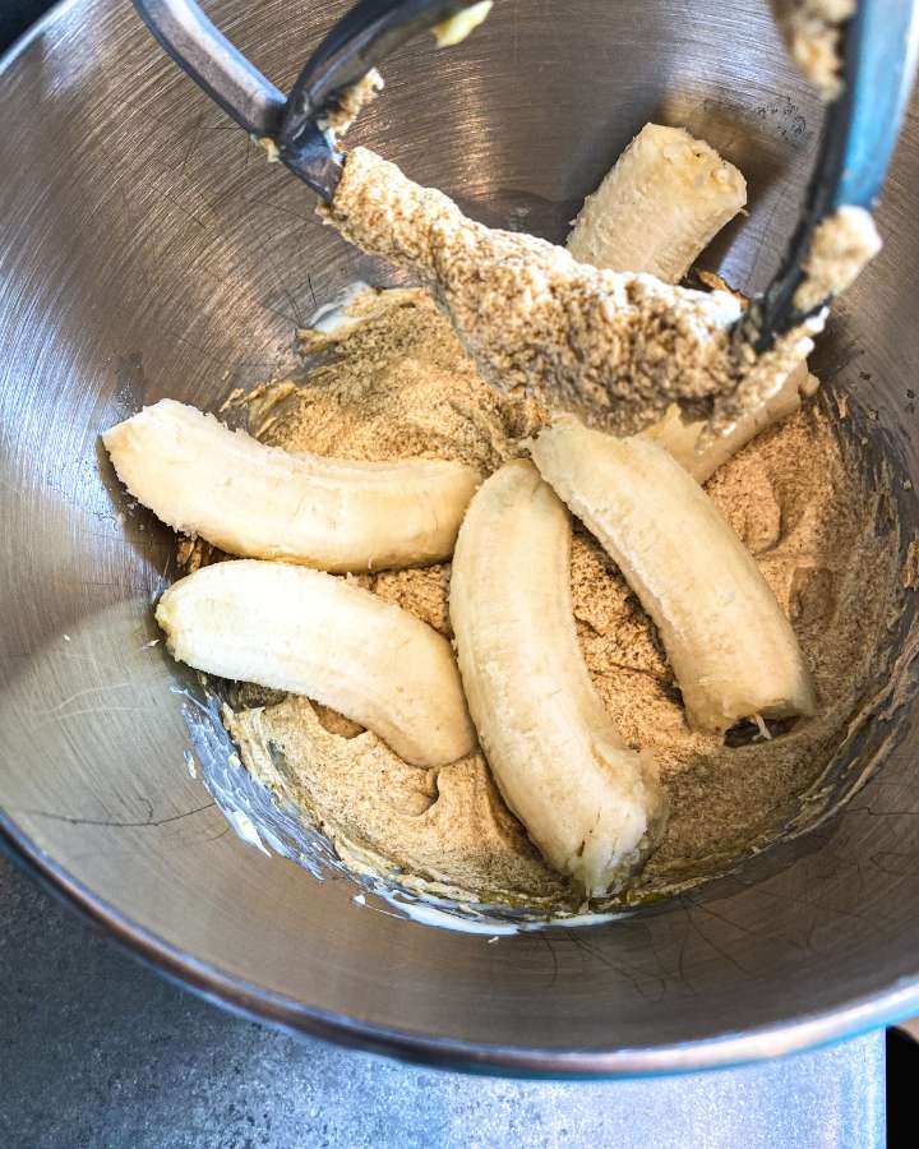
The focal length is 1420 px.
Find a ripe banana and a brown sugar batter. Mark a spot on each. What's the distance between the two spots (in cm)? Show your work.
Ripe banana: pixel (543, 686), depth ~ 33.8 cm
Brown sugar batter: pixel (619, 642), depth ~ 36.6 cm
Gap across the image ~ 2.3 cm
Depth gap = 36.6 - 33.8 = 2.8 cm
Straight-line distance = sqrt(gap across the image**2 + depth gap**2) = sqrt(2.3**2 + 2.8**2) = 3.6 cm
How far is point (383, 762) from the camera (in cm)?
35.3
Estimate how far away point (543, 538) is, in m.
0.356
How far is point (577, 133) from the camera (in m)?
0.375
